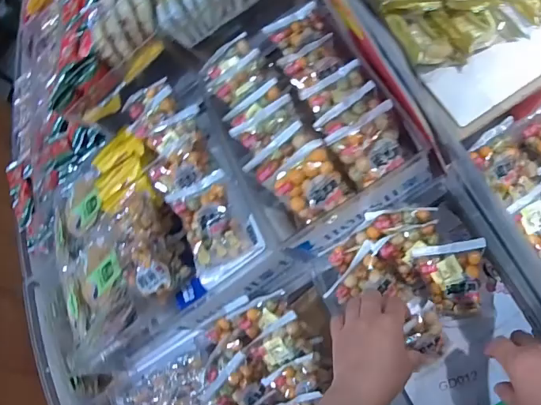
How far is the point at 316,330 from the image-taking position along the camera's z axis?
65.0 cm

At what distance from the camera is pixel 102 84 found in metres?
0.659

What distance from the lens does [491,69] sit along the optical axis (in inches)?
19.15

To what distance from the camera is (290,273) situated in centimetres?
62.7

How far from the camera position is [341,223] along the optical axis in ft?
1.866

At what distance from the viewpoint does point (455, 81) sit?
1.645 feet

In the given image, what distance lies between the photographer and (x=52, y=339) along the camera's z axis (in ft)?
2.704

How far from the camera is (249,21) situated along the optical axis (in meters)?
0.647
